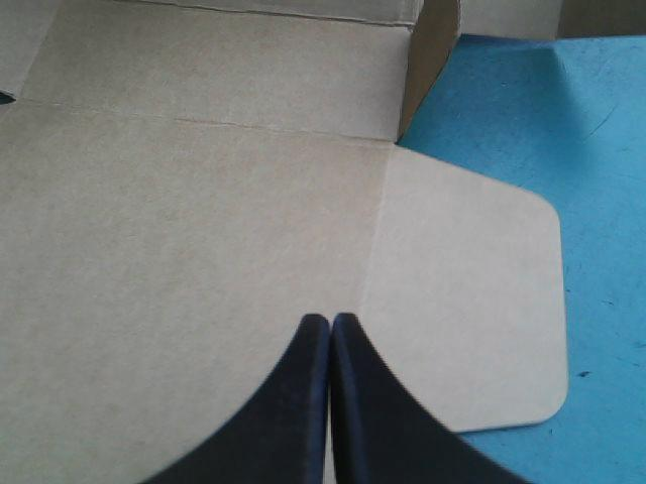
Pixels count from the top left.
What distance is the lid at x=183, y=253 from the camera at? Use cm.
28.2
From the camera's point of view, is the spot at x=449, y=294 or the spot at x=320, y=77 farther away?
spot at x=320, y=77
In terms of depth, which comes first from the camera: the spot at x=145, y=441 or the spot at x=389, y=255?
spot at x=145, y=441
